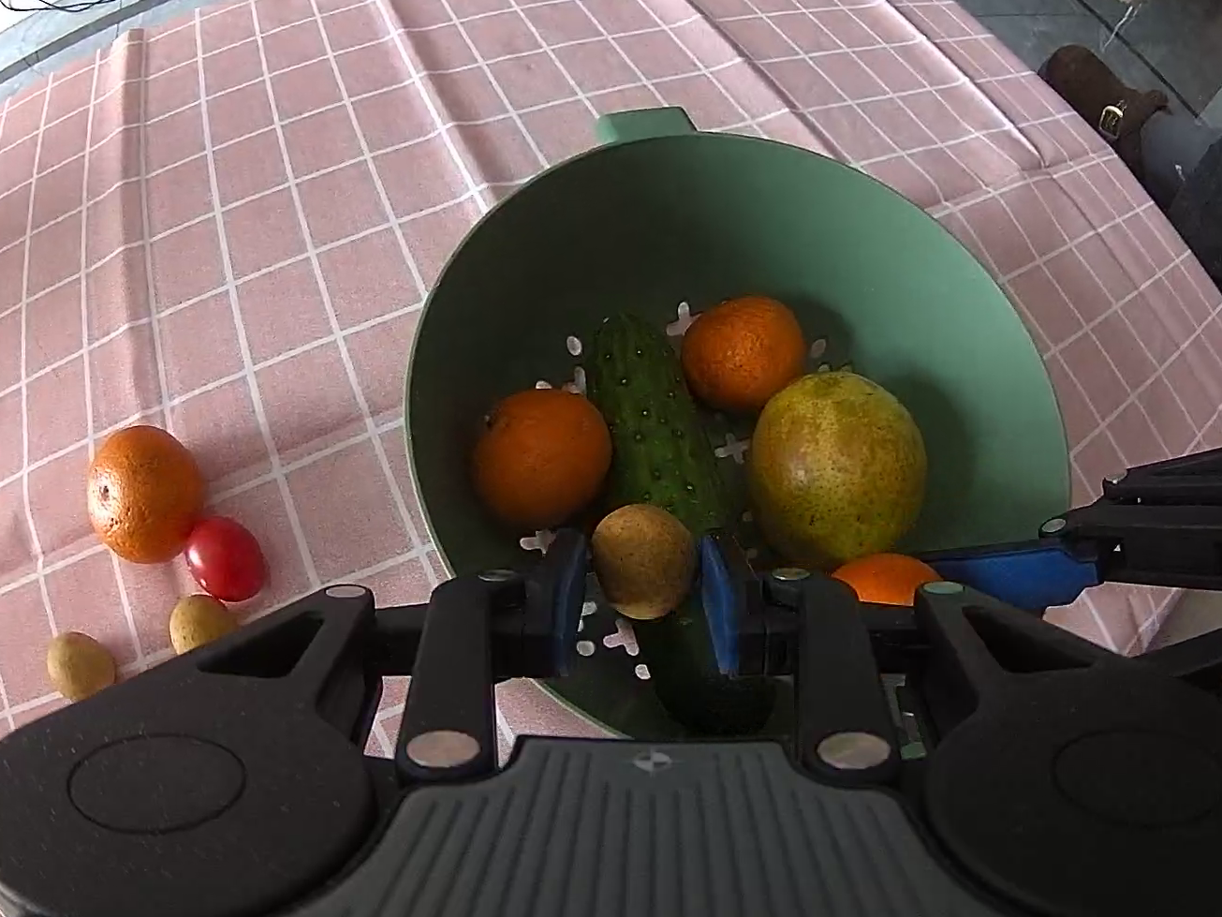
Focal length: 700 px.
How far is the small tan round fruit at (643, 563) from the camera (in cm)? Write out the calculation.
Real size ≈ 2.6 cm
Opposite edges: (643, 504), (643, 619)
Apparent size = 619 − 504 = 115 px
Depth = focal length × real size ÷ apparent size = 700 × 2.6 ÷ 115 = 15.8 cm
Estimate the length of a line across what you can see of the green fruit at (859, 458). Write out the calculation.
Real size ≈ 5.7 cm
Opposite edges: (751, 495), (921, 437)
Apparent size = √((921 − 751)² + (495 − 437)²) = 180 px
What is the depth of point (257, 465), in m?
0.22
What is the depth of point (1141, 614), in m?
0.25
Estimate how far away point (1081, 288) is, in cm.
34.4
